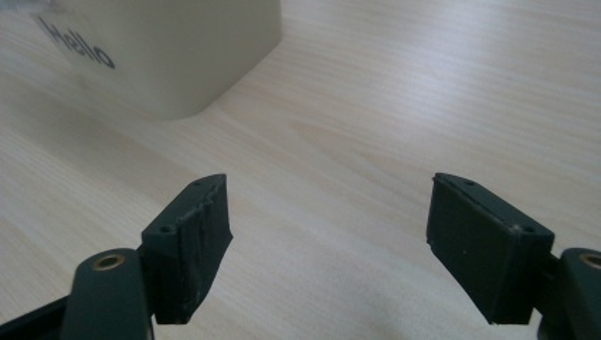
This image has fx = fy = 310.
How far does pixel (150, 37) lie from the point of view of this shot?
[A] 5.1 cm
[B] 17.1 cm
[C] 2.8 cm
[D] 9.4 cm
[B]
How far does pixel (270, 174) lie from the point of view of this shot?
[A] 3.9 cm
[B] 8.6 cm
[C] 18.9 cm
[C]
How far does pixel (431, 71) lie from the point of view of this shot?
[A] 23.8 cm
[B] 38.4 cm
[A]
How far does pixel (37, 142) lie from the point of view of this shot?
[A] 21.7 cm
[B] 15.1 cm
[C] 44.9 cm
[D] 31.2 cm
[A]
How far does pixel (272, 230) lie from the point of view of this shot?
[A] 16.7 cm
[B] 36.4 cm
[C] 172.5 cm
[D] 79.3 cm
[A]
How far does pixel (539, 193) lie from the point of view of this shot?
[A] 8.5 cm
[B] 17.1 cm
[B]
So how far away from us is pixel (564, 64) in this picture?
[A] 23.4 cm
[B] 13.0 cm
[C] 42.3 cm
[D] 76.4 cm
[A]
